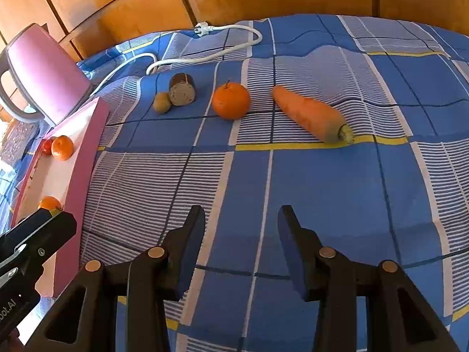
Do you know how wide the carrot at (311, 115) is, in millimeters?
Approx. 29mm.

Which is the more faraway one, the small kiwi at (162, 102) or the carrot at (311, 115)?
The small kiwi.

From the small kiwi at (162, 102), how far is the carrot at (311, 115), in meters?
Approx. 0.178m.

